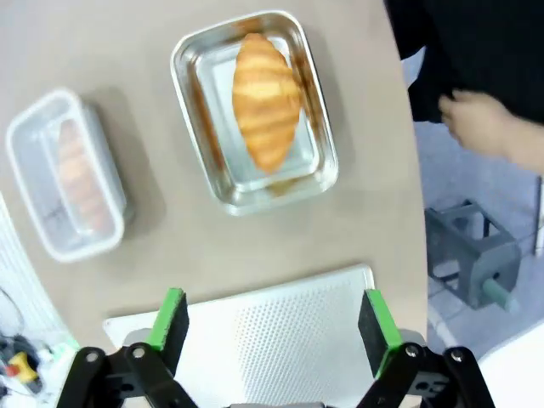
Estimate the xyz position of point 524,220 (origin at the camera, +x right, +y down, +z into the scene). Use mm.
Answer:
(1446, 61, 1333)

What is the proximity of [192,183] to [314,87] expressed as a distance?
0.582ft

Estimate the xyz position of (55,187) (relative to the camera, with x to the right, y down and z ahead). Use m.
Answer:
(-0.294, -0.030, 0.342)

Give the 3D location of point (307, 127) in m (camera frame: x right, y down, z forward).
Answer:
(0.038, -0.089, 0.326)

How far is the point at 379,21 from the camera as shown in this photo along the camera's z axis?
29.0cm

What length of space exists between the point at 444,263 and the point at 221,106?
57.14 inches

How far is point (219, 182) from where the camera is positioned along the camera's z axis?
0.314m

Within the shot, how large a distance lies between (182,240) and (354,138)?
0.800ft

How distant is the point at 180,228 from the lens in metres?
0.371

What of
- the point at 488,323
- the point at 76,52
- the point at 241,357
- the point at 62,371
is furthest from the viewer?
the point at 488,323

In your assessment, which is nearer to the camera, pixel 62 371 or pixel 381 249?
pixel 381 249

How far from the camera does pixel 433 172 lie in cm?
126.2

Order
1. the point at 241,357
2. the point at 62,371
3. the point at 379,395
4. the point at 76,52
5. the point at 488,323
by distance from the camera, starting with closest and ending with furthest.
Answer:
the point at 379,395 → the point at 76,52 → the point at 241,357 → the point at 62,371 → the point at 488,323

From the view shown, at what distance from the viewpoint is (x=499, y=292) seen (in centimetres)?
85.1

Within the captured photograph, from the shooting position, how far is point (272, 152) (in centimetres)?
30.8

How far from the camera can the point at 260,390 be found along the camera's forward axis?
1.524ft

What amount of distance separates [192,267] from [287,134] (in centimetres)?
21.1

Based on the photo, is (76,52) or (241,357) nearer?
(76,52)

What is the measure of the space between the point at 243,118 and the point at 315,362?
1.241 ft

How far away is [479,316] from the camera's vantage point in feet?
4.980

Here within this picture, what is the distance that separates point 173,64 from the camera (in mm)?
256

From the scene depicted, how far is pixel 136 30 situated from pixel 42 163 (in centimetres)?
21.2
